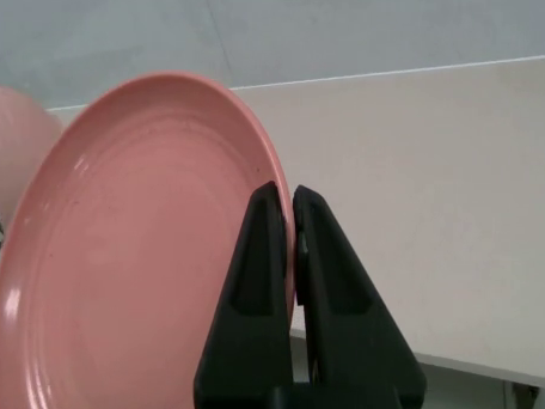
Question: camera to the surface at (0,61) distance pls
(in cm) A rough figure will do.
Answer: Approximately 114 cm

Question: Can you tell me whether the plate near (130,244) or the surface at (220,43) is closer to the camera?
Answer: The plate near (130,244)

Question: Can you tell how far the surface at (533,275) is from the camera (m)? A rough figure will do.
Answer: Approximately 0.38 m

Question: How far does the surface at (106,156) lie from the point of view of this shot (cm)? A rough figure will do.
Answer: Approximately 17 cm

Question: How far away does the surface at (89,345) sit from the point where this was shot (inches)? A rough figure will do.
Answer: Approximately 6 in

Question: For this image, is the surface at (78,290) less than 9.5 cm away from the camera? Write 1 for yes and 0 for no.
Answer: 0

